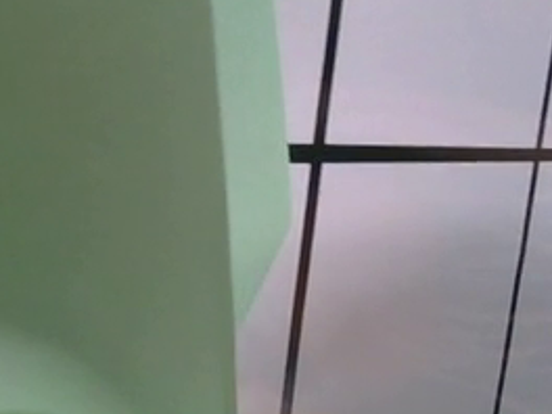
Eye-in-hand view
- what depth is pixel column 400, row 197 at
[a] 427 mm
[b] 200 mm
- [b] 200 mm
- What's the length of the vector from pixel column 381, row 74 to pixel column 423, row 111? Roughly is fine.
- 20 mm
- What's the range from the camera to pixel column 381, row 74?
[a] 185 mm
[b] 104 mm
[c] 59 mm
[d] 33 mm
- [a] 185 mm
